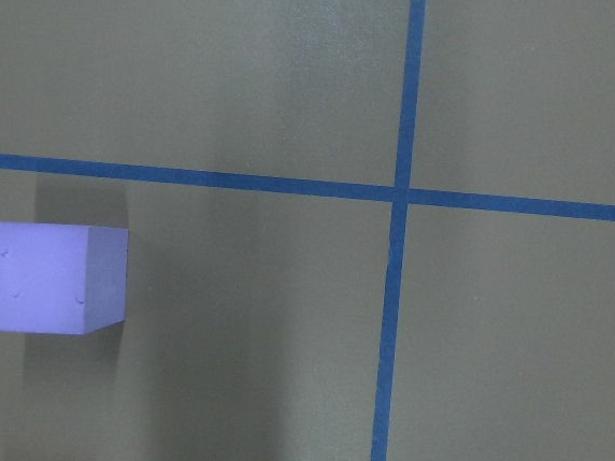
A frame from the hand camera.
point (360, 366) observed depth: 33.5cm
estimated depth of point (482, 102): 33.8cm
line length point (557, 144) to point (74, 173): 33.0cm
